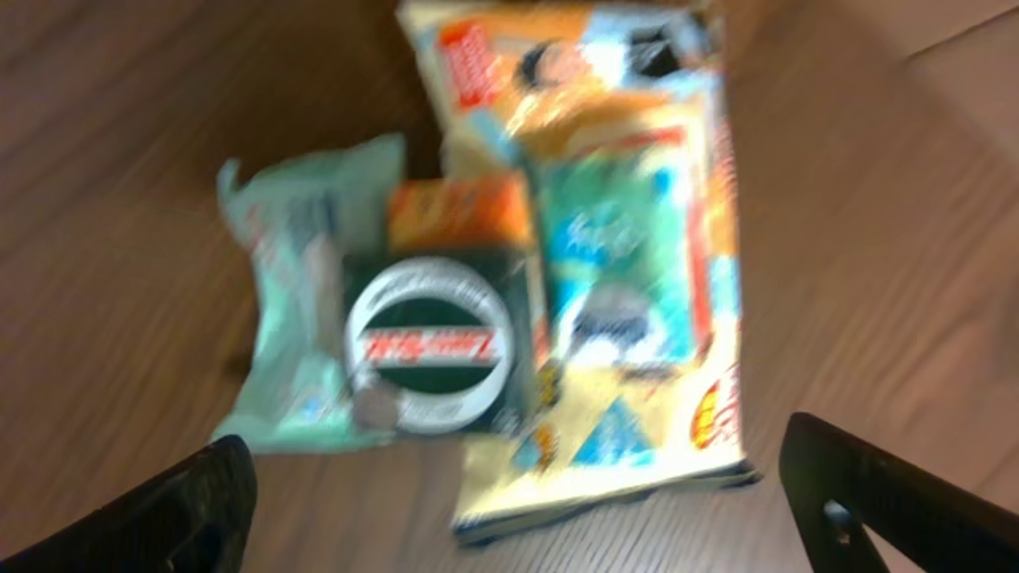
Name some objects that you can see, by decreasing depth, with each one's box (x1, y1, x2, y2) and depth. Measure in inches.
1. yellow snack bag: [400, 2, 758, 546], 7.5 in
2. teal snack packet: [538, 151, 705, 368], 7.3 in
3. light green plastic packet: [212, 135, 404, 454], 7.3 in
4. orange packet: [388, 172, 535, 251], 7.1 in

